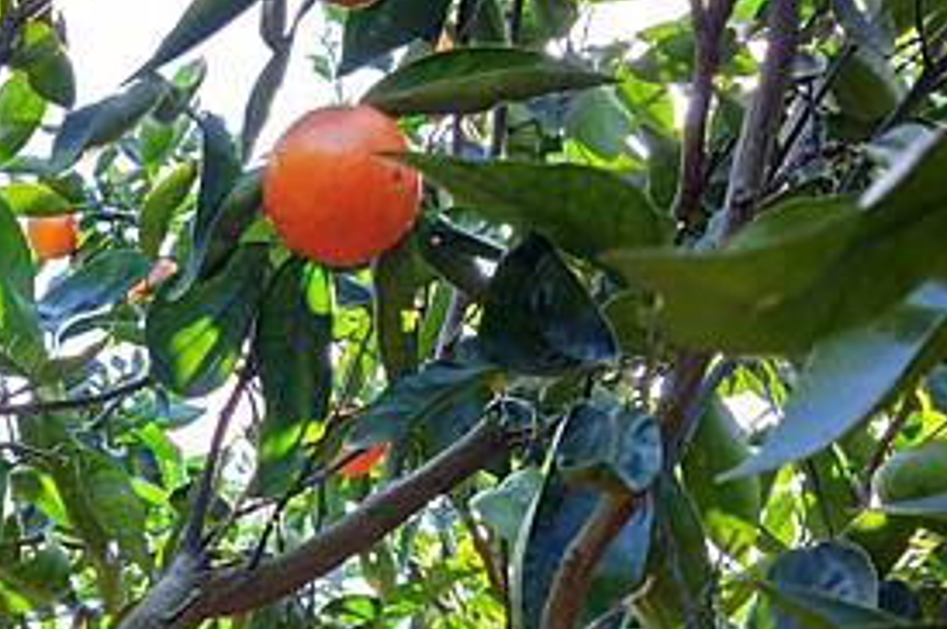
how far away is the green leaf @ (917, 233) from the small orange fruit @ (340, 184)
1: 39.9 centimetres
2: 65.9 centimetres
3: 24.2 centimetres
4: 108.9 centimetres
1: 39.9 centimetres
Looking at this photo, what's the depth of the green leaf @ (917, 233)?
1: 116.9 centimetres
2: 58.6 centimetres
2: 58.6 centimetres
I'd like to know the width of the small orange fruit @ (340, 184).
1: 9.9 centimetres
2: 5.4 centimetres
2: 5.4 centimetres
